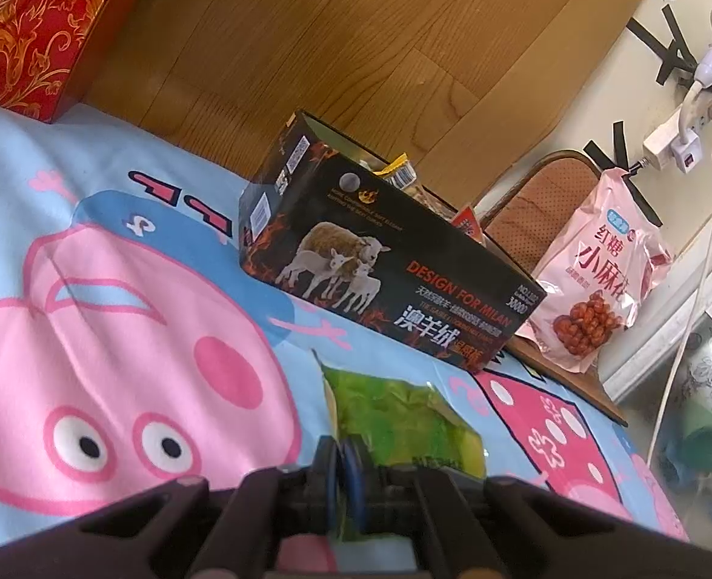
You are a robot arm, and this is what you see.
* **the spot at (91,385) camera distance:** 12.6cm
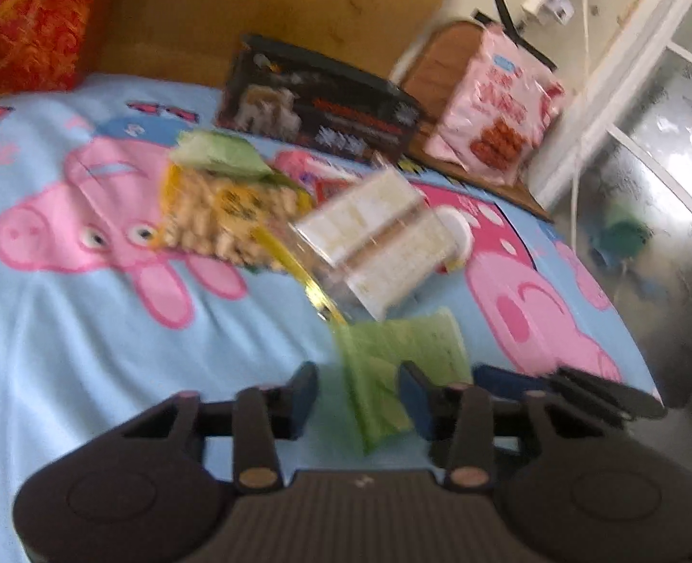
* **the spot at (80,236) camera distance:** 15.0cm
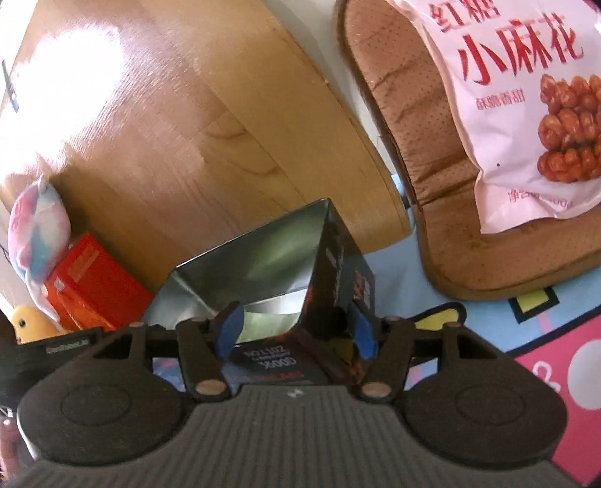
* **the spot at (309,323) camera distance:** 11.5cm
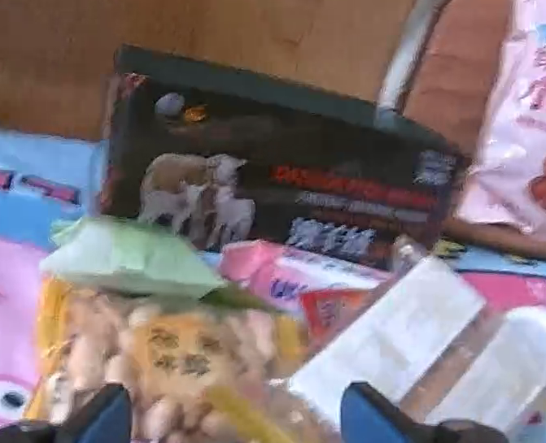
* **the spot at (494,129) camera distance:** 50.5cm
